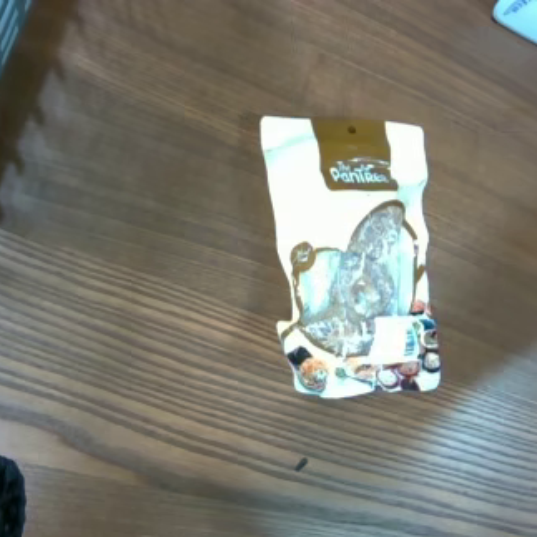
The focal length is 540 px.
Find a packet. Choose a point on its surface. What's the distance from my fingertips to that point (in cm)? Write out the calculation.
Where the fingertips would meet: at (287, 491), depth ≈ 9.5 cm
Packet: at (344, 165), depth ≈ 42.8 cm
Ahead = object depth - fingertip depth = 42.8 - 9.5 = 33.3 cm
Right of the fingertips ≈ 4.2 cm
Down from the fingertips ≈ -14.1 cm
Distance = √(ahead² + right² + down²) = √(33.3² + 4.2² + (-14.1)²) = 36.4 cm
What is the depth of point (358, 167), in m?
0.434
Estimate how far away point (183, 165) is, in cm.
41.0
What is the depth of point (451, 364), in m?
0.492
